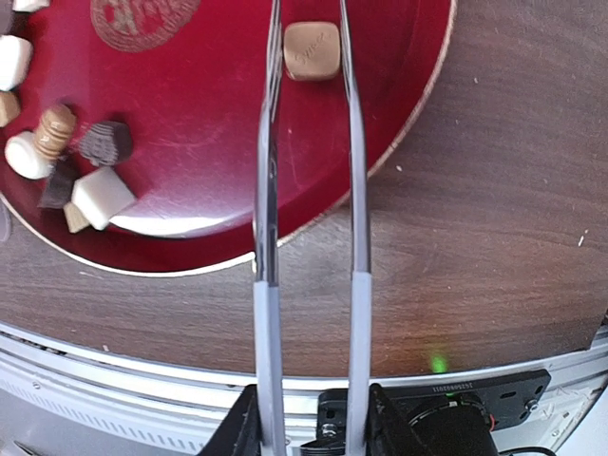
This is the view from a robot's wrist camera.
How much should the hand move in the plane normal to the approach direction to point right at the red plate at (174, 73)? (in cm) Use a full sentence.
The alignment correction needed for the red plate at (174, 73) in the gripper frame is 6.9 cm left and 10.1 cm up.
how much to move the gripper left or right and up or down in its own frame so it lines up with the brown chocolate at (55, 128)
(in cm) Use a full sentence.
Aligning the claw with the brown chocolate at (55, 128) in the gripper's frame takes 14.3 cm left and 8.2 cm up.
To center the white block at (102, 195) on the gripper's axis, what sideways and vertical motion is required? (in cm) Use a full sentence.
The sideways and vertical offset from the gripper's axis to the white block at (102, 195) is 10.7 cm left and 4.4 cm up.
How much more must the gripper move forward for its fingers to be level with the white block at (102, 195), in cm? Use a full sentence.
The axial distance from the jaws to the white block at (102, 195) is 7.3 cm.
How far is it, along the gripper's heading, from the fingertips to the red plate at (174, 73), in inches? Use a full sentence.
The approach depth from the fingertips to the red plate at (174, 73) is about 3.8 in.
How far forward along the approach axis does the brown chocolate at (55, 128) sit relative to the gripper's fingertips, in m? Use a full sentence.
The gripper's remaining advance to be level with the brown chocolate at (55, 128) is 0.083 m.
